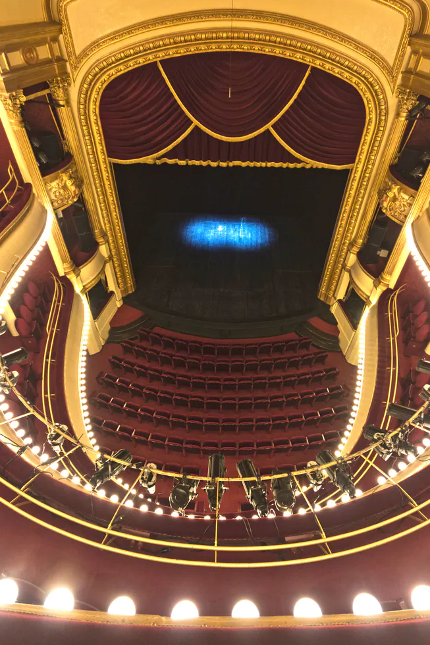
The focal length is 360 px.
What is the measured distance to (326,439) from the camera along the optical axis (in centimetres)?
573

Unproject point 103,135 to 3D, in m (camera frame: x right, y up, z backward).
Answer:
(-1.61, 2.70, -5.23)

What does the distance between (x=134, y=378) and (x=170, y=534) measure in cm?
375

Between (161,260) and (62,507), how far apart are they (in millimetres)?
5498

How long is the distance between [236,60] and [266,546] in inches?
211

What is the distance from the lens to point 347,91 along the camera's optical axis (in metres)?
4.71

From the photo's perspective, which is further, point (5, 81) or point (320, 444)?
point (320, 444)

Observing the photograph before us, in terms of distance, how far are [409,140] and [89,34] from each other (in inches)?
168

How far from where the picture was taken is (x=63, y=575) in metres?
2.55

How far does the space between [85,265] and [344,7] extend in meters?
4.71

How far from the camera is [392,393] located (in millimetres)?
5238

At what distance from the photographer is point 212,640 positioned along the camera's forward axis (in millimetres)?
1975

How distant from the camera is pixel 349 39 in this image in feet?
14.1

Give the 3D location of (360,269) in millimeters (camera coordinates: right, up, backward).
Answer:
(2358, 859, -5825)

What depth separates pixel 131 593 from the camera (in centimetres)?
248

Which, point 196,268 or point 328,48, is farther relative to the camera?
point 196,268

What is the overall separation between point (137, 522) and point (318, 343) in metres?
4.69

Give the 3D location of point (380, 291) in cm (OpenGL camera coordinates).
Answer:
(253, 47, -549)

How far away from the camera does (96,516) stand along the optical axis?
120 inches

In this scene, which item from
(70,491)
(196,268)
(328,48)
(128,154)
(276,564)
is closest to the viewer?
(276,564)

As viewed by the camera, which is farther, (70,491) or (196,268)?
(196,268)

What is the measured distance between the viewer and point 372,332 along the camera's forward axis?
5904 millimetres

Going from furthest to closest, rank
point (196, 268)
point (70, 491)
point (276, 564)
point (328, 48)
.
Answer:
point (196, 268) → point (328, 48) → point (70, 491) → point (276, 564)
